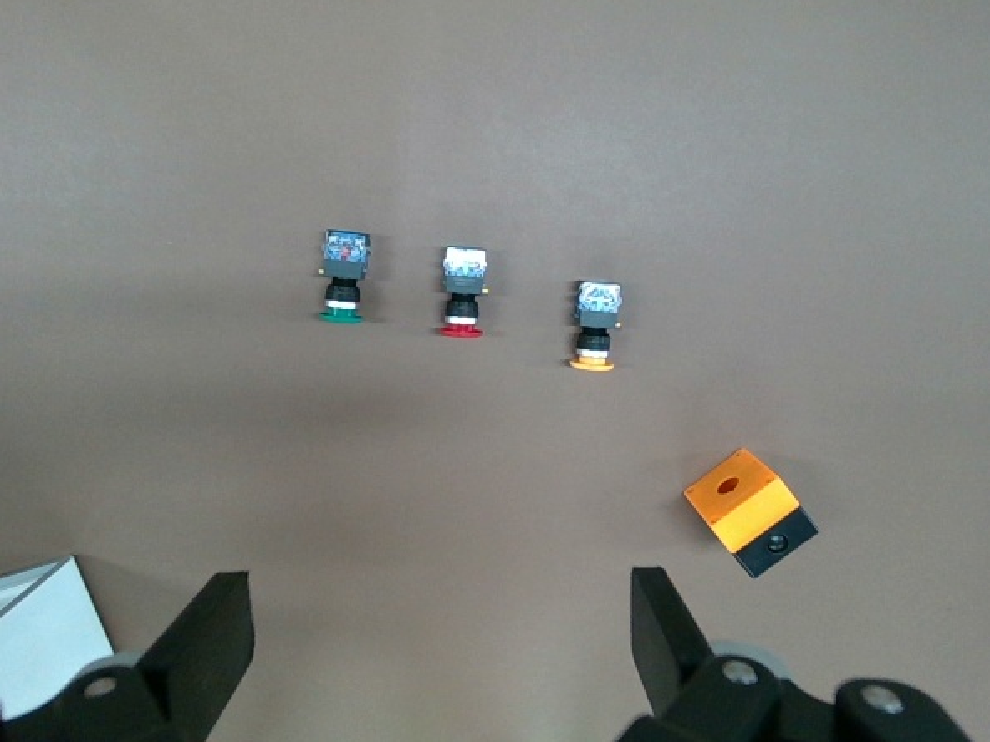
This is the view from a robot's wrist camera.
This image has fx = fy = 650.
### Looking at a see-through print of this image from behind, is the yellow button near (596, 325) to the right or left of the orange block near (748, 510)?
right

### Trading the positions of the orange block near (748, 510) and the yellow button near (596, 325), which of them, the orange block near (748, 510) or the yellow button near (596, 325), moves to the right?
the yellow button

